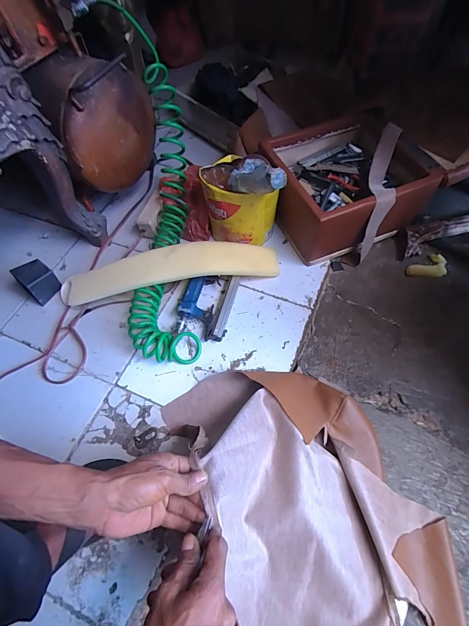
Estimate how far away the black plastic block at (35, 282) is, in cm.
71.7
